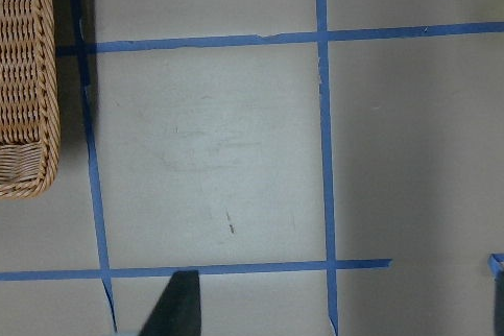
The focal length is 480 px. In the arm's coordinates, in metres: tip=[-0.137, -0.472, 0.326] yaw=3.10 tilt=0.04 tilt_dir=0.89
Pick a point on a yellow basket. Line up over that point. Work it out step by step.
Yellow basket: pixel (15, 123)
Where the gripper would land: (325, 122)
Error right in the image ≈ -0.306 m
Error up in the image ≈ 0.002 m
Image right, in the arm's axes = (cos(yaw), sin(yaw)) = (cos(3.10), sin(3.10)) = (-0.999, 0.042)
Image up, in the arm's axes = (-sin(yaw), cos(yaw)) = (-0.042, -0.999)
Move = error right · image right + error up · image up = -0.306 · (-0.999, 0.042) + 0.002 · (-0.042, -0.999) = (0.306, -0.015) m
Goal = tip + move = (-0.137, -0.472) + (0.306, -0.015) = (0.169, -0.487) m
Length of the move = √(0.306² + (-0.015)²) = 0.306 m
Lined up before the move (within 0.02 m)? 0.306 ≥ 0.02, so no
